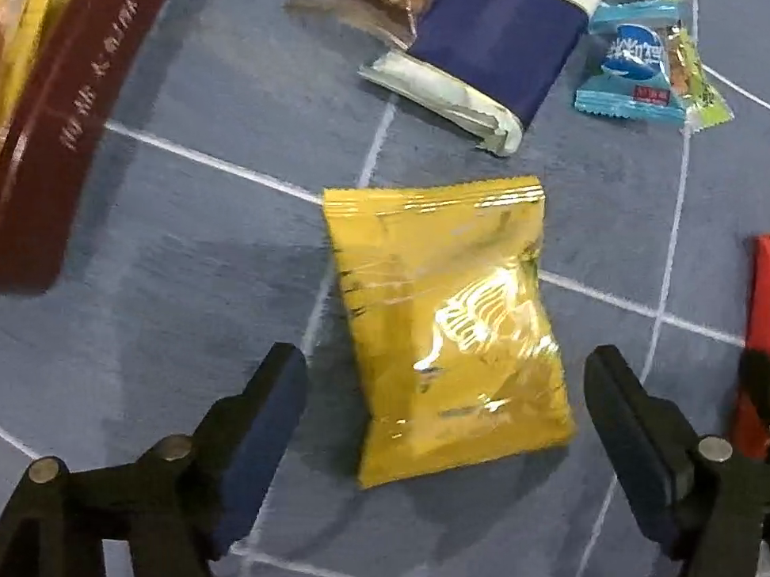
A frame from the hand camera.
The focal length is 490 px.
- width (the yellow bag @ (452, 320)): 5.9cm
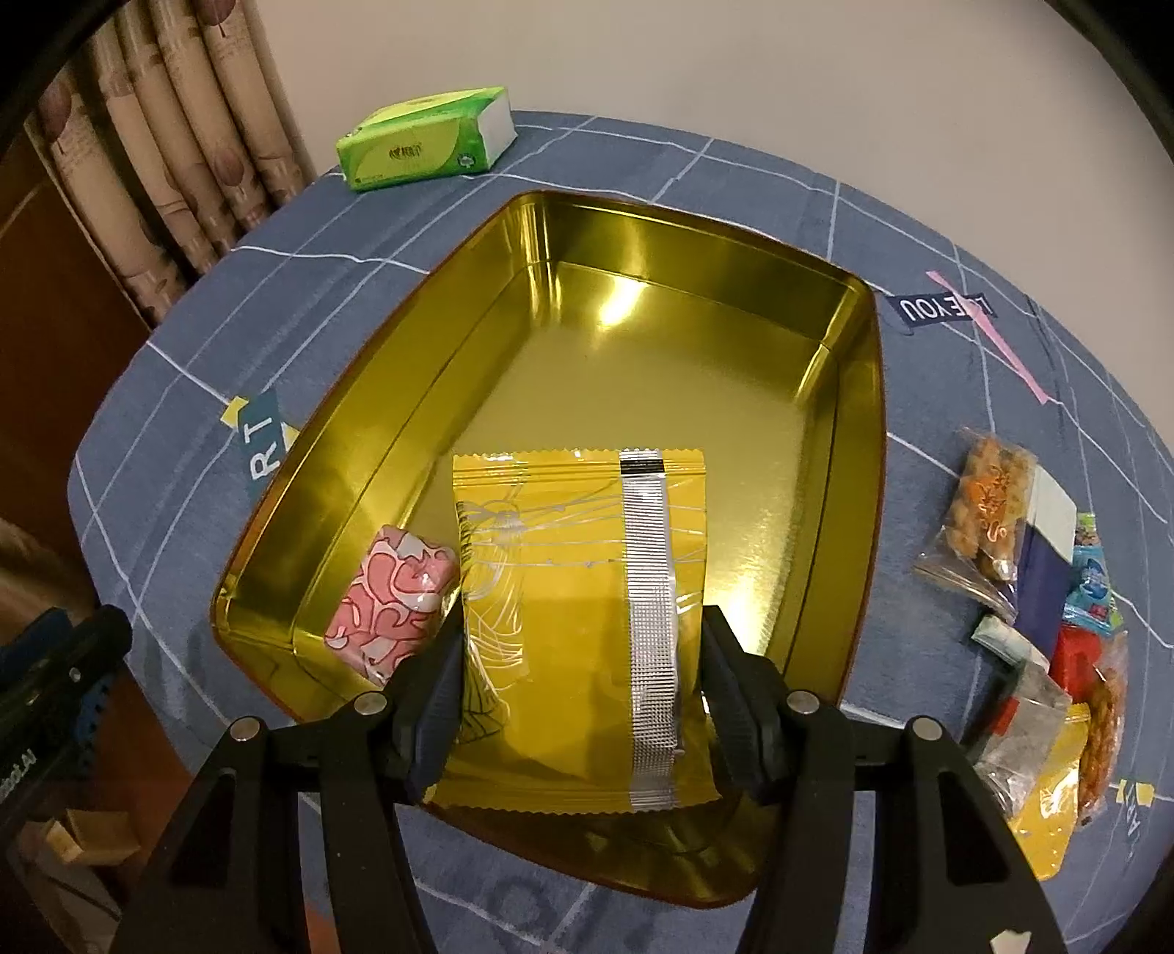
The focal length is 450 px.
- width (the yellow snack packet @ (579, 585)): 5.6cm
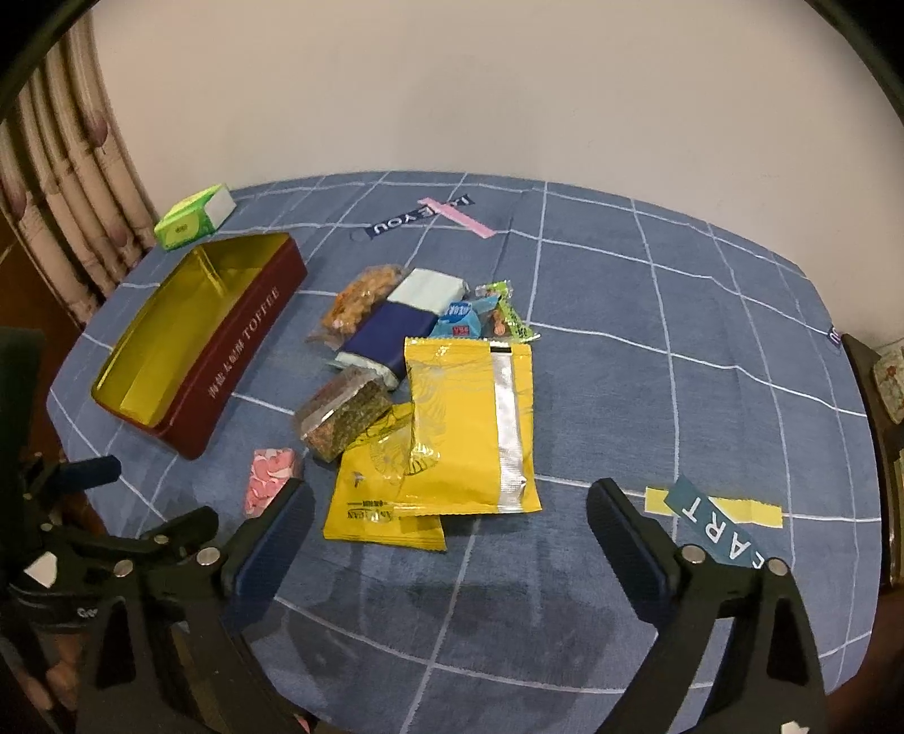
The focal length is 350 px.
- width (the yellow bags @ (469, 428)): 6.2cm
